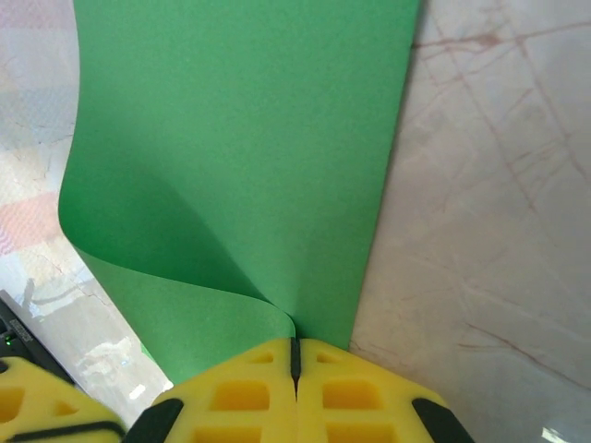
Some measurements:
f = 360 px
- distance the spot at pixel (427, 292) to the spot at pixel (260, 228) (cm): 3.8
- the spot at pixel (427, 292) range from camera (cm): 6.5
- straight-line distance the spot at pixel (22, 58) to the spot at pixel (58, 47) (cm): 3.2
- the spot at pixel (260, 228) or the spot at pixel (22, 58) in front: spot at pixel (260, 228)
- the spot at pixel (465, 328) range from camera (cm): 6.3
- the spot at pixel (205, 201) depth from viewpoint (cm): 9.4
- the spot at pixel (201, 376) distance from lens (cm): 7.2
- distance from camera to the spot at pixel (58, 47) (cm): 11.4
